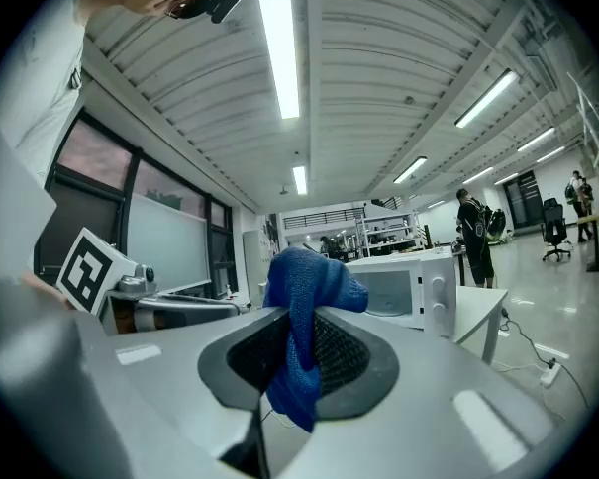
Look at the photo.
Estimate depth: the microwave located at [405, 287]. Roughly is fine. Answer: Looking through the camera, the microwave located at [405, 287] is about 0.5 meters away.
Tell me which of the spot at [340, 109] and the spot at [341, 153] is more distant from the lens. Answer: Of the pair the spot at [340, 109] and the spot at [341, 153], the one farther out is the spot at [341, 153].
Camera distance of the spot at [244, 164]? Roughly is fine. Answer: The camera is separated from the spot at [244, 164] by 2.5 meters.
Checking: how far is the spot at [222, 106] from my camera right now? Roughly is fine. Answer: The depth of the spot at [222, 106] is 1.2 meters.
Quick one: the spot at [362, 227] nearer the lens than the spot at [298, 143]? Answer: no
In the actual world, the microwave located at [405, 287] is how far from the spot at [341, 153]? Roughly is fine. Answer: The distance from the microwave located at [405, 287] to the spot at [341, 153] is 2.7 meters.
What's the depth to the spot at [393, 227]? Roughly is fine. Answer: From where the picture was taken, the spot at [393, 227] is about 3.9 meters away.
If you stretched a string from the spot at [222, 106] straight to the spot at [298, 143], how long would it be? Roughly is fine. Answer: In the real scene, the spot at [222, 106] and the spot at [298, 143] are separated by 1.2 meters, point to point.
